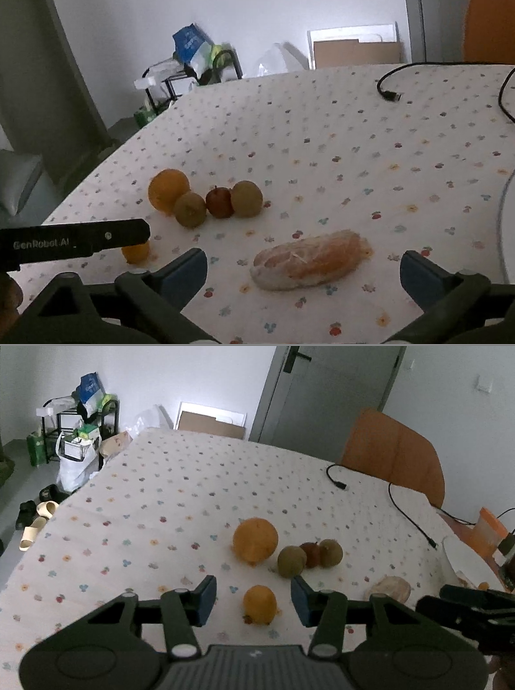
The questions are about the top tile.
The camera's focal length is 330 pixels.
<question>How long is the peeled segment located at (311,259) from one end to the other?
(1) 52mm
(2) 36mm
(3) 77mm
(4) 113mm</question>
<answer>(3)</answer>
<question>Guess how far the peeled segment located at (311,259) is from the lens.
(1) 383mm
(2) 801mm
(3) 183mm</question>
<answer>(3)</answer>
